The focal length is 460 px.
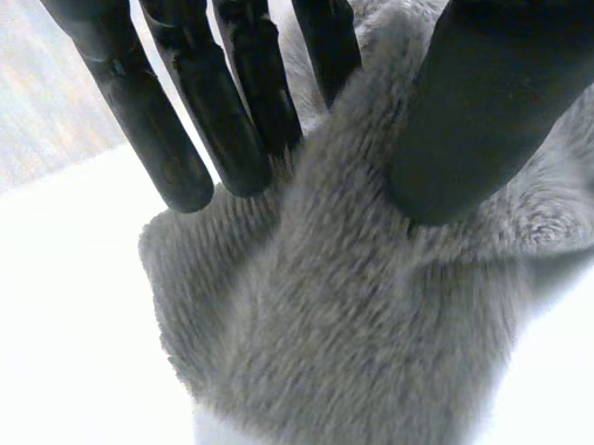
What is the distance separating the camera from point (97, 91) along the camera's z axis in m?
0.649

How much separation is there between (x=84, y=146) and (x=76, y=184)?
5.6 cm

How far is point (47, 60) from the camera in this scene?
0.618 m

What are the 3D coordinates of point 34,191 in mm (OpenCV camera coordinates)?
(-377, -45, 669)

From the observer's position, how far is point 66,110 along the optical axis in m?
0.646

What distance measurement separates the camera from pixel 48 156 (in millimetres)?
660

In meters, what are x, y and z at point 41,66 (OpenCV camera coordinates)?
(-0.343, -0.211, 0.619)

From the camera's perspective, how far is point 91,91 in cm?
64.7

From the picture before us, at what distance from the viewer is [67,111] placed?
0.647m

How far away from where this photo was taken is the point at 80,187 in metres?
0.646

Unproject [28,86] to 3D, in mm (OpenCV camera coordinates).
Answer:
(-362, -185, 623)

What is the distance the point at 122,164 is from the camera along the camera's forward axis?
0.678m

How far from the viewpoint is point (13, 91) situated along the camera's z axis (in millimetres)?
620
